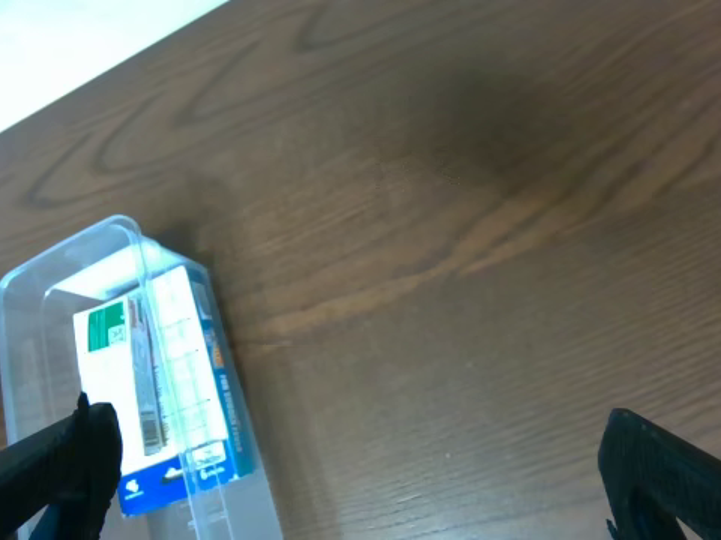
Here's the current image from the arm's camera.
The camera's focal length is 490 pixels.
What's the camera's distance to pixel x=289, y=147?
Pixel x=289, y=147 appears at a camera distance of 16.8 inches.
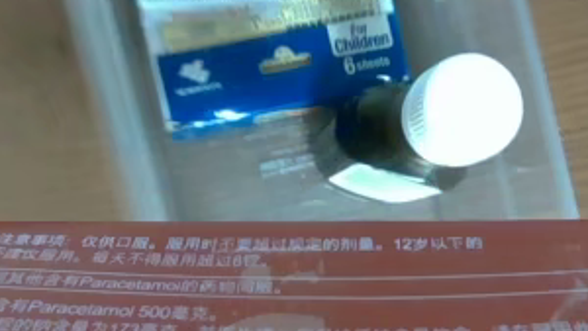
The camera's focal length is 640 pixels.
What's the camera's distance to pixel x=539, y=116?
Pixel x=539, y=116 appears at a camera distance of 11.8 inches.
